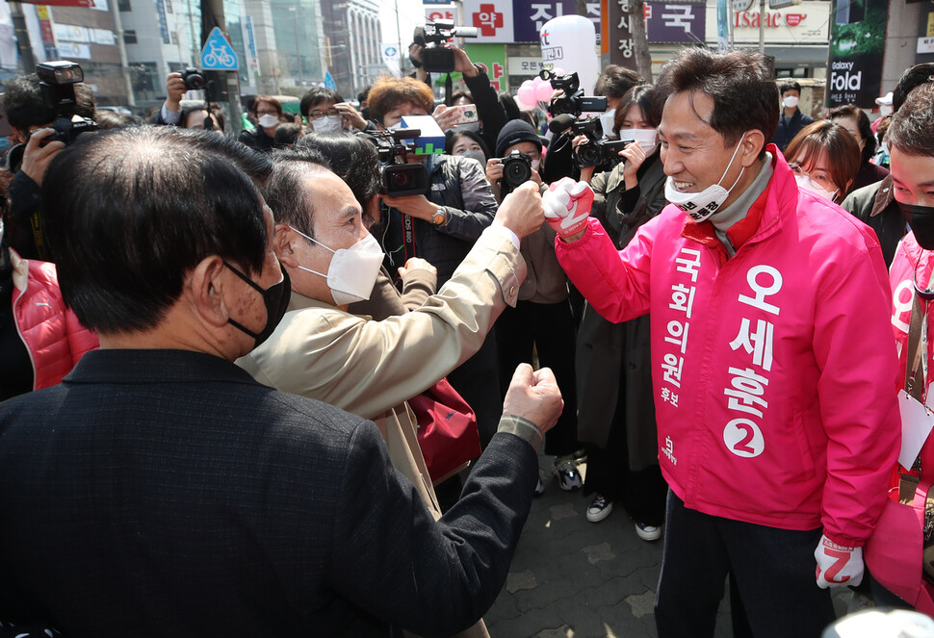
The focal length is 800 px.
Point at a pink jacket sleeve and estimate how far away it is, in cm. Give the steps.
Position in the image: (857, 395)
Edges: (857, 546), (869, 242)
Apparent size = √((869 − 857)² + (546 − 242)²) = 304 px
Actual size ≈ 49.9 cm
Depth = focal length × actual size ÷ apparent size = 800 × 49.9 ÷ 304 = 131.3 cm
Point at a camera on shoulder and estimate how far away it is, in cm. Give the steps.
Position in the image: (63, 100)
Edges: (55, 61), (70, 142)
Apparent size = √((70 − 55)² + (142 − 61)²) = 82 px
Actual size ≈ 22.3 cm
Depth = focal length × actual size ÷ apparent size = 800 × 22.3 ÷ 82 = 217.6 cm
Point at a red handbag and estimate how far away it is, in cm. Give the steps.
Position in the image: (445, 430)
Edges: (437, 382), (453, 474)
Apparent size = √((453 − 437)² + (474 − 382)²) = 93 px
Actual size ≈ 18.8 cm
Depth = focal length × actual size ÷ apparent size = 800 × 18.8 ÷ 93 = 161.7 cm
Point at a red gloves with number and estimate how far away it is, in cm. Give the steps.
Position in the image: (567, 206)
Edges: (564, 237), (570, 178)
Apparent size = √((570 − 564)² + (237 − 178)²) = 59 px
Actual size ≈ 11.4 cm
Depth = focal length × actual size ÷ apparent size = 800 × 11.4 ÷ 59 = 154.6 cm
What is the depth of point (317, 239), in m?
1.389
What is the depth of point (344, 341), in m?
1.215
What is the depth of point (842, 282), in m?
1.312
